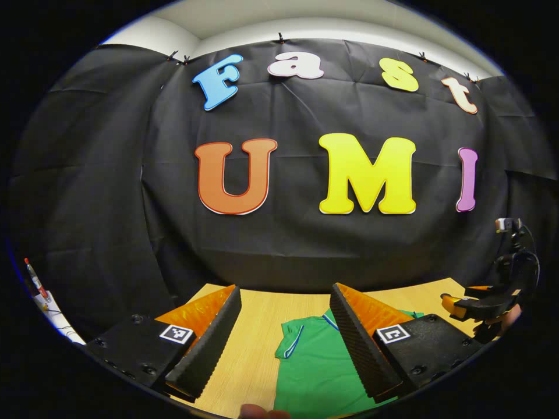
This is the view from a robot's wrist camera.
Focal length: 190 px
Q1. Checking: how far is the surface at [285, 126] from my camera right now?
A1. approximately 55.1cm

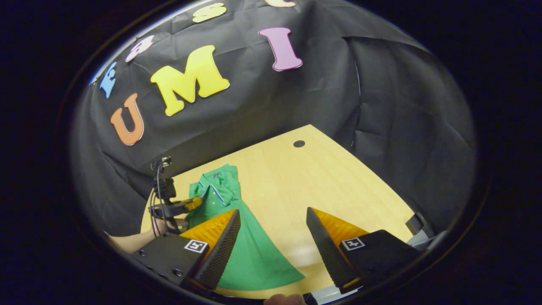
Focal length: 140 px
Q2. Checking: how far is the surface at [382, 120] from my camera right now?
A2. approximately 57.9cm

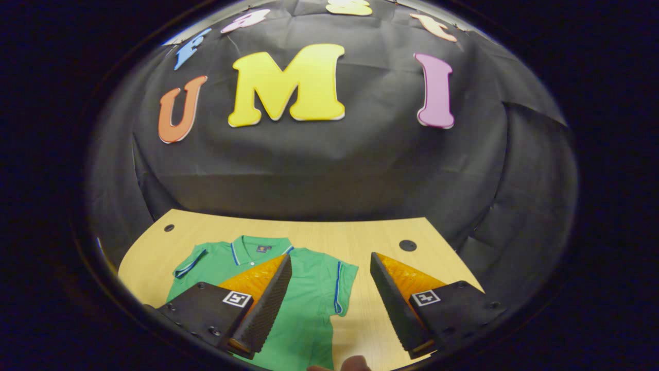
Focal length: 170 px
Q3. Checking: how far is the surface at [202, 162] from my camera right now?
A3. approximately 42.7cm

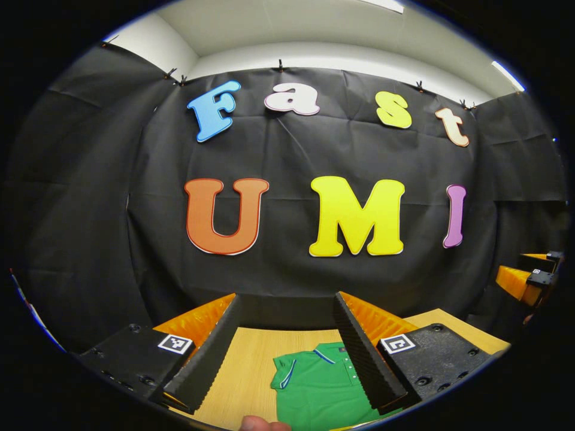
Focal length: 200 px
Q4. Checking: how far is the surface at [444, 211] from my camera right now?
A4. approximately 56.8cm

